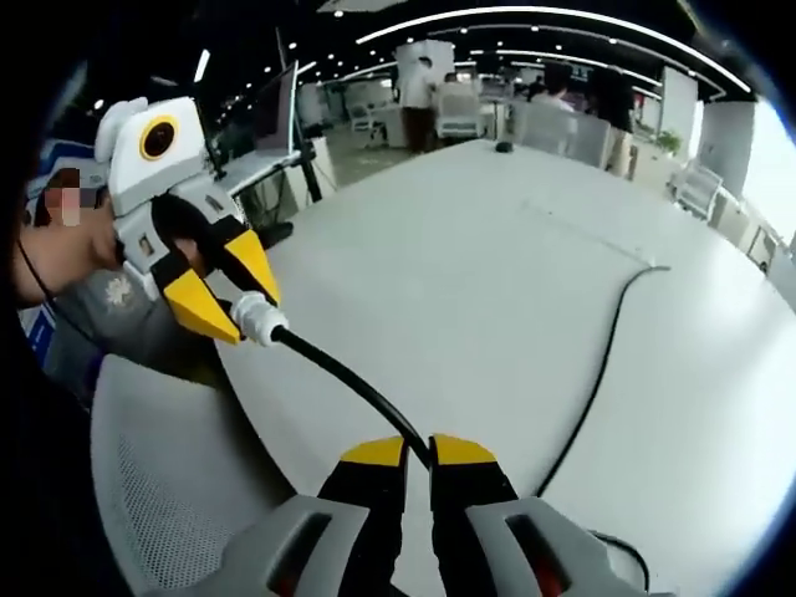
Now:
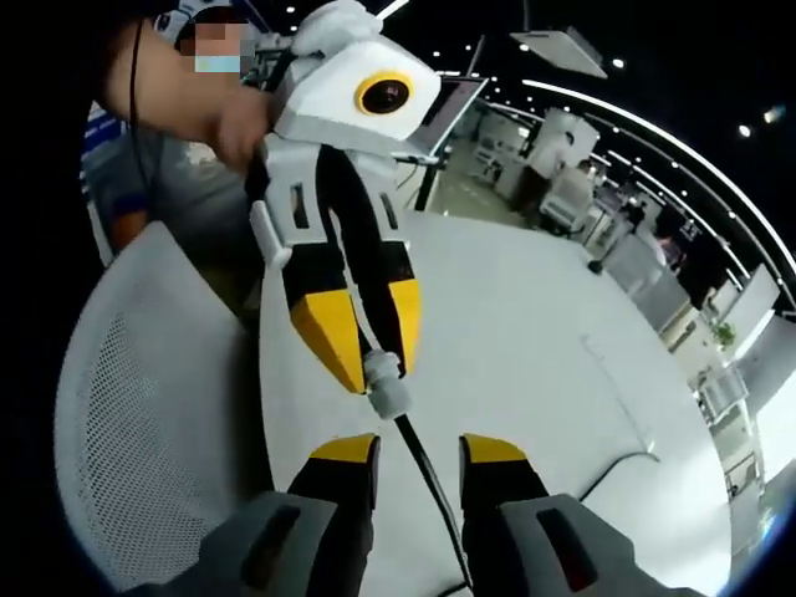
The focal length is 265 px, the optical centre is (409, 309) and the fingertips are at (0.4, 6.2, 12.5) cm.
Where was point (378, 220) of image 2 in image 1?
[205, 214]
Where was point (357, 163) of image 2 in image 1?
[179, 192]
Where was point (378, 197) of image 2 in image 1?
[203, 201]
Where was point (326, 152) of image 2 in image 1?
[156, 202]
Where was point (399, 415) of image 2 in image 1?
[271, 329]
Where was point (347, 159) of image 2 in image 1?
[172, 195]
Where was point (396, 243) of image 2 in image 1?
[224, 218]
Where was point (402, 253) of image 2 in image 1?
[232, 221]
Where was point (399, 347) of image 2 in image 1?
[258, 285]
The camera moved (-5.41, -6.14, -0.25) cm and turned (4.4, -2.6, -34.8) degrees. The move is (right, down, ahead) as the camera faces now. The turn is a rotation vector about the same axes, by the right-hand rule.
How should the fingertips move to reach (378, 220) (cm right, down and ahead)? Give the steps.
In image 1: (205, 214)
Lens distortion: too large to triangulate
Estimated depth: about 13.7 cm
Right of the camera: about -1.7 cm
Down from the camera: about -4.8 cm
From the fingertips = (right, down, depth) - fingertips = (-1.7, -4.8, 13.7) - (0.4, 6.2, 12.5) = (-2.1, -11.0, 1.2) cm
If I closed now, would that point be between the fingertips? no
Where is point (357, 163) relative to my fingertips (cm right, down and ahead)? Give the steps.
In image 1: (179, 192)
Lens distortion: too large to triangulate
Estimated depth: about 13.6 cm
Right of the camera: about -3.0 cm
Down from the camera: about -8.5 cm
From the fingertips = (right, down, depth) - fingertips = (-3.0, -8.5, 13.6) - (0.4, 6.2, 12.5) = (-3.4, -14.7, 1.1) cm
If I closed now, would that point be between the fingertips? no
